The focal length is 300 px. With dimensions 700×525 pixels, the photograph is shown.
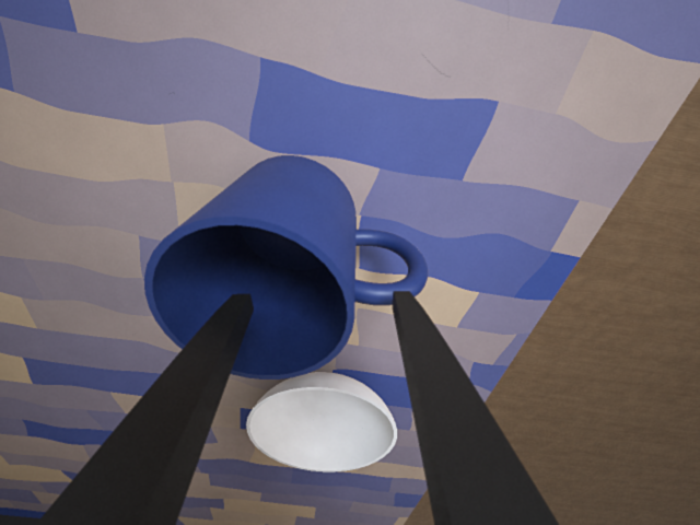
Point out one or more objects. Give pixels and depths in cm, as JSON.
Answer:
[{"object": "bowl", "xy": [322, 423], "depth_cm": 30.9}, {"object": "mug", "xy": [275, 267], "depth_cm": 21.1}]

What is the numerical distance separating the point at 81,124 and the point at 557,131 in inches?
10.62

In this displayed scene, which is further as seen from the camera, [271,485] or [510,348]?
[271,485]

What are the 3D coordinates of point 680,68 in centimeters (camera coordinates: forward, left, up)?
(15.1, -16.7, 9.8)

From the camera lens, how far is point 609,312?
53.19 inches

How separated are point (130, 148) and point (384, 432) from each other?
296mm

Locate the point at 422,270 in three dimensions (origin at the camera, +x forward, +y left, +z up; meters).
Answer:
(0.142, -0.035, -0.004)

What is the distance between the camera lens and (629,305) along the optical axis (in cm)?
132.9

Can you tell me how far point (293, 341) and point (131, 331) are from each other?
0.622ft

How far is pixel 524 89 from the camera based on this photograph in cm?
15.7

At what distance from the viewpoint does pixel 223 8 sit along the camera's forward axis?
14.3cm

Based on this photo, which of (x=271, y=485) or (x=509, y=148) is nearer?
(x=509, y=148)

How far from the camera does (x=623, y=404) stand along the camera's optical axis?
1.69 meters

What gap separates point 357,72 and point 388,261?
0.383 feet

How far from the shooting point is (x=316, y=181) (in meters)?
0.15

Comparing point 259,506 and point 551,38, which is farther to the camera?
point 259,506

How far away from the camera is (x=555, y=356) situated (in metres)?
1.50

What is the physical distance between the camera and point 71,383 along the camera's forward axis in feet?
0.97
